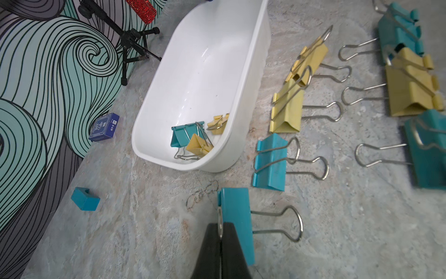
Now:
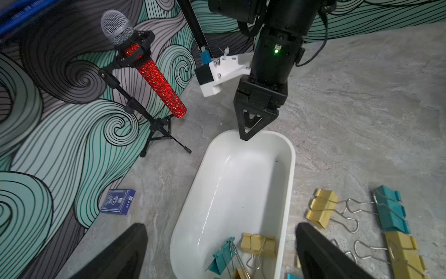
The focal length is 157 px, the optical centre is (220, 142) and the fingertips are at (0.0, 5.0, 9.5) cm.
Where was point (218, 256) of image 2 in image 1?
[178, 129]
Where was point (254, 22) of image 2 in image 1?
out of view
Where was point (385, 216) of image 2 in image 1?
[389, 31]
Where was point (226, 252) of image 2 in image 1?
[190, 129]
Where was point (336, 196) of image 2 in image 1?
[326, 49]
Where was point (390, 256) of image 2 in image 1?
[387, 89]
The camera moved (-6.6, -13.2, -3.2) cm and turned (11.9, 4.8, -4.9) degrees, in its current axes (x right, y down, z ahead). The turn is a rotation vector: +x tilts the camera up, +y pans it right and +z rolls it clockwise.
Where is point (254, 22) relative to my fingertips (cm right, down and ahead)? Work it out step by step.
Same point in image 1: out of view, so can't triangulate
Depth by eye ≈ 20.4 cm
Right of the camera ≈ 4.5 cm
Down from the camera ≈ -14.6 cm
From the fingertips = (right, down, depth) - fingertips = (4.5, -14.6, 20.4) - (0.0, 5.0, 9.5) = (4.5, -19.6, 10.9) cm
Would the fingertips close on that exact spot? no
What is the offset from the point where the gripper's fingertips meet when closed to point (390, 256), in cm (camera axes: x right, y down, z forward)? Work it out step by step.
Same point in image 1: (387, 89)
Lens distortion: small, but non-square pixels can throw off triangulation
Depth by eye ≈ 19.2 cm
Right of the camera ≈ 21.0 cm
Down from the camera ≈ 13.1 cm
From the fingertips = (right, down, depth) - fingertips = (21.0, 13.1, 19.2) - (0.0, 5.0, 9.5) = (21.0, 8.1, 9.7) cm
Would the fingertips close on that exact spot? no
